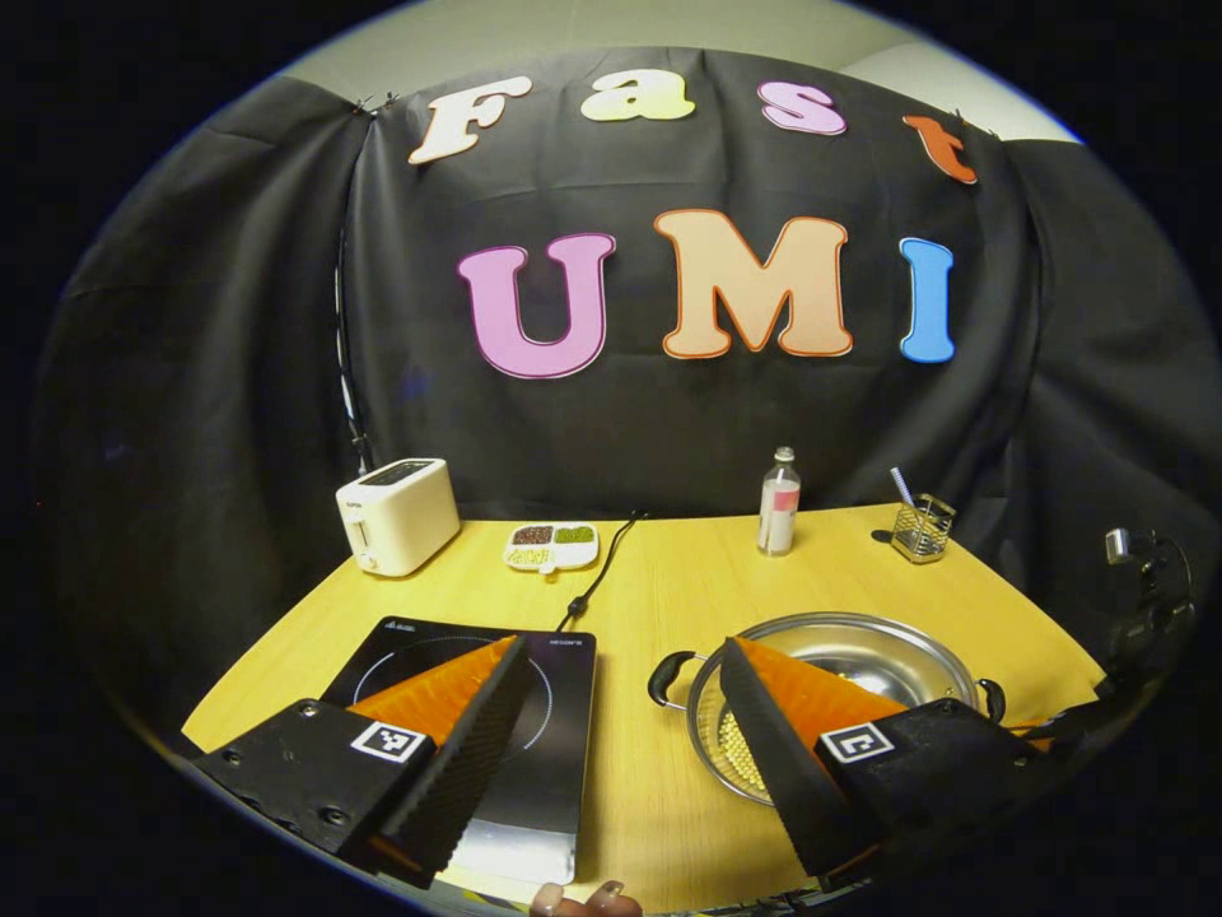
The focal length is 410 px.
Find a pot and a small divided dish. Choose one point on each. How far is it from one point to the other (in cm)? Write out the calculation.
Pot: pixel (862, 647), depth: about 32.2 cm
Small divided dish: pixel (551, 545), depth: about 64.2 cm
Gap across the image: about 36.4 cm
Depth gap = 64.2 - 32.2 = 32.0 cm
Distance = sqrt(gap across the image^2 + depth gap^2) = sqrt(36.4^2 + 32.0^2) = 48.5 cm
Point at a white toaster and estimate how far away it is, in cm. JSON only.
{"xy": [399, 507], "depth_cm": 55.9}
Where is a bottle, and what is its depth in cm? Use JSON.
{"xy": [783, 485], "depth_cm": 58.5}
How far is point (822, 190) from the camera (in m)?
0.517
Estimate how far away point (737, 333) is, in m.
0.639
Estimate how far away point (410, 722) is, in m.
0.074
